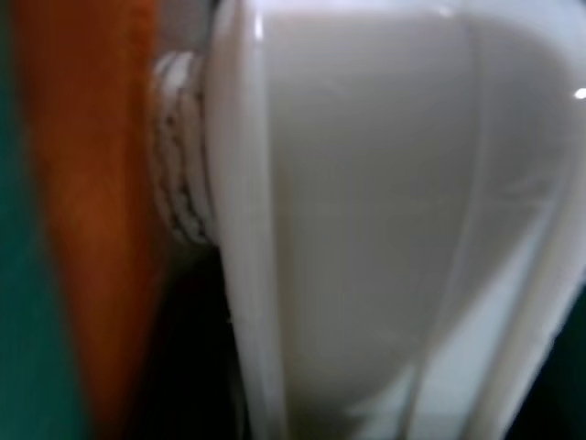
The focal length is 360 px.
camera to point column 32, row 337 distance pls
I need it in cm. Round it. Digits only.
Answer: 6
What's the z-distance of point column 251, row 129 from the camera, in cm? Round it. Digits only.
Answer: 7
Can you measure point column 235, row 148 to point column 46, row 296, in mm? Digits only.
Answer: 43
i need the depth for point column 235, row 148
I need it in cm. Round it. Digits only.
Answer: 7
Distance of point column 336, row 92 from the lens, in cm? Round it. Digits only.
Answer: 7
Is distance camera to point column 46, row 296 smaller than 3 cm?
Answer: no
